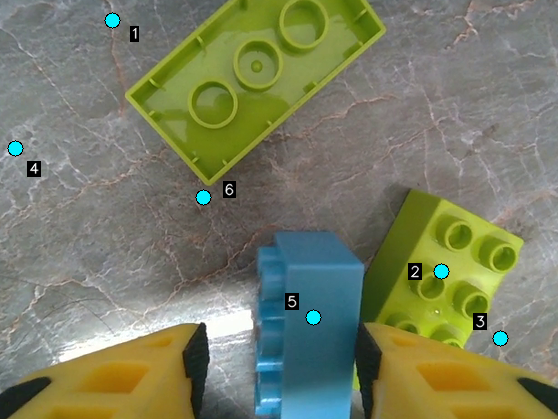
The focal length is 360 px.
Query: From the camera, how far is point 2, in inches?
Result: 4.1 inches
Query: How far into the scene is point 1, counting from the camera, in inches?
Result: 3.9 inches
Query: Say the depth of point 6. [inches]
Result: 4.4 inches
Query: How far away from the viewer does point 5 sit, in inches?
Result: 3.4 inches
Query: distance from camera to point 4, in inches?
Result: 4.0 inches
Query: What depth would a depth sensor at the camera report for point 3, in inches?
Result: 5.3 inches
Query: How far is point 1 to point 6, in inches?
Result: 2.2 inches
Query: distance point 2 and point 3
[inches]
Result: 2.2 inches
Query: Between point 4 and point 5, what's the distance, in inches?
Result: 3.8 inches
